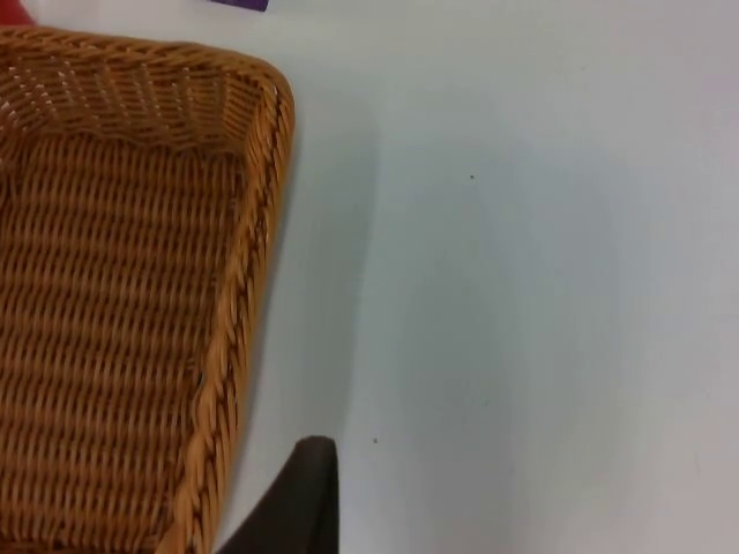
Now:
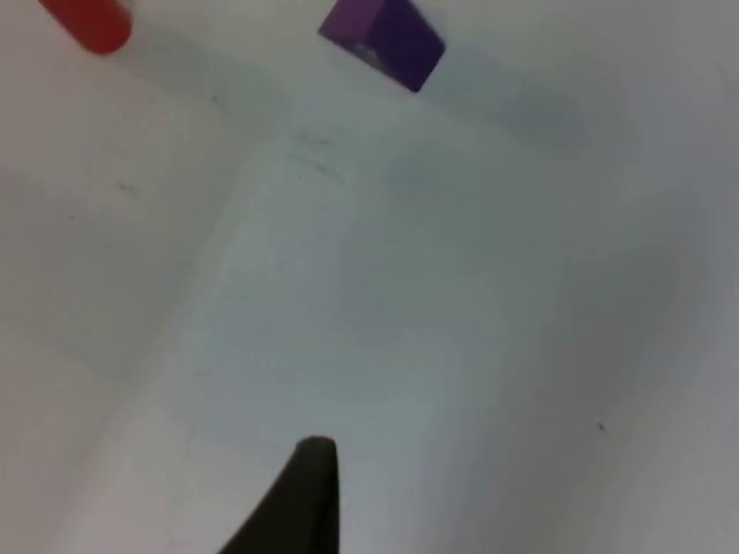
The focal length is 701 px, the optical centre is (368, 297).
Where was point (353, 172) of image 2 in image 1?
hidden
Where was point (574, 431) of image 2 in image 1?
[462, 190]
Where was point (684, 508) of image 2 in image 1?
[560, 213]
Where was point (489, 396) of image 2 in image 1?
[391, 188]
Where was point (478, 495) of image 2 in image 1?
[409, 256]
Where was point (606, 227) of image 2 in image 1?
[433, 56]
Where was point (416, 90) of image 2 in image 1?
[263, 10]
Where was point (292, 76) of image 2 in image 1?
[171, 30]
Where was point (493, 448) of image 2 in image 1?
[408, 221]
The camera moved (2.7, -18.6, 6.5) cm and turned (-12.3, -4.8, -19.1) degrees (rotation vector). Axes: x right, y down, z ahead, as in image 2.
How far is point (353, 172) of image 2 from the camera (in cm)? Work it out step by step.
Same point in image 1: hidden, so can't triangulate
Estimated depth ≈ 35.2 cm
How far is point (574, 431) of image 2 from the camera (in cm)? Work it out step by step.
Same point in image 1: (462, 190)
Lens distortion: small
With the camera's turn undone = (462, 190) rotated by (12.3, 4.8, 19.1) degrees = (587, 78)
Parallax in y = 78 − 431 = -353 px
Pixels from centre = 78 − 297 = -219 px
Depth = (focal length × move down − pixels from centre × move ahead) ÷ parallax = (701 × (-18.6) − (-219) × 6.5) ÷ (-353) = (-13038.6 − (-1423.5)) ÷ (-353) = -11615.1 ÷ (-353) = 32.9 cm
